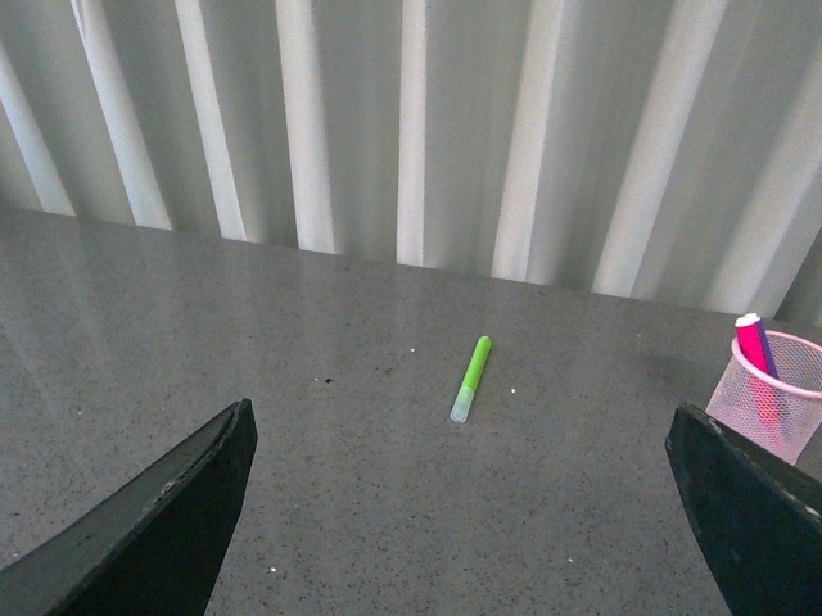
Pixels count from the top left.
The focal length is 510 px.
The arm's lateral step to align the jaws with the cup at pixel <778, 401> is 29.1 centimeters right.
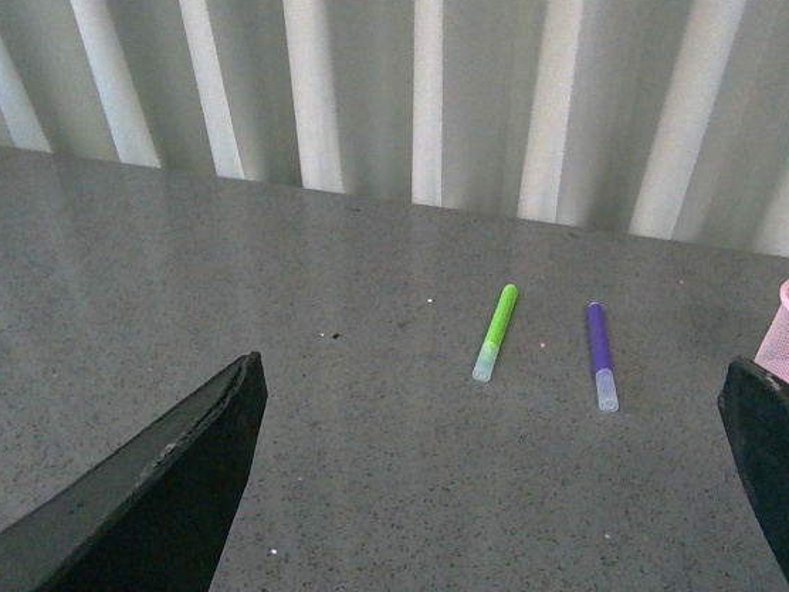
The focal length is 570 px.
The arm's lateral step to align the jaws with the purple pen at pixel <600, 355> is 13.7 centimeters right.
